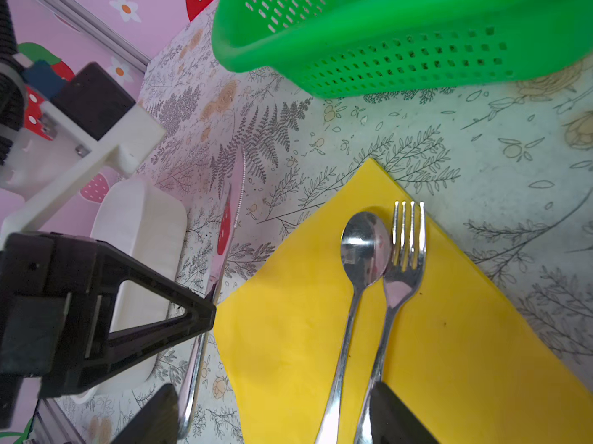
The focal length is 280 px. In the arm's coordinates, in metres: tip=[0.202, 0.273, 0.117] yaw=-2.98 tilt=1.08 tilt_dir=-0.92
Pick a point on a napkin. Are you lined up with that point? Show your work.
Napkin: at (498, 400)
Going straight down, the gripper lands at: (387, 388)
Error right in the image ≈ 0.052 m
Error up in the image ≈ -0.004 m
Image right, in the arm's axes = (cos(yaw), sin(yaw)) = (cos(-2.98), sin(-2.98)) = (-0.987, -0.161)
Image up, in the arm's axes = (-sin(yaw), cos(yaw)) = (0.161, -0.987)
Move = error right × image right + error up × image up = 0.052 × (-0.987, -0.161) + (-0.004) × (0.161, -0.987) = (-0.052, -0.004) m
Goal = tip + move = (0.202, 0.273) + (-0.052, -0.004) = (0.150, 0.269) m
Length of the move = √((-0.052)² + (-0.004)²) = 0.052 m
Lined up (within 0.02 m)? 0.052 ≥ 0.02, so no
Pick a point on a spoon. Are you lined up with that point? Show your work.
Spoon: at (366, 239)
Going straight down, the gripper lands at: (387, 388)
Error right in the image ≈ 0.008 m (measured parallel to the ground, though from here the point appears left of the landing spot)
Error up in the image ≈ 0.080 m
Image right, in the arm's axes = (cos(yaw), sin(yaw)) = (cos(-2.98), sin(-2.98)) = (-0.987, -0.161)
Image up, in the arm's axes = (-sin(yaw), cos(yaw)) = (0.161, -0.987)
Move = error right × image right + error up × image up = 0.008 × (-0.987, -0.161) + 0.080 × (0.161, -0.987) = (0.005, -0.080) m
Goal = tip + move = (0.202, 0.273) + (0.005, -0.080) = (0.207, 0.193) m
Length of the move = √(0.005² + (-0.080)²) = 0.080 m
Lined up (within 0.02 m)? 0.080 ≥ 0.02, so no
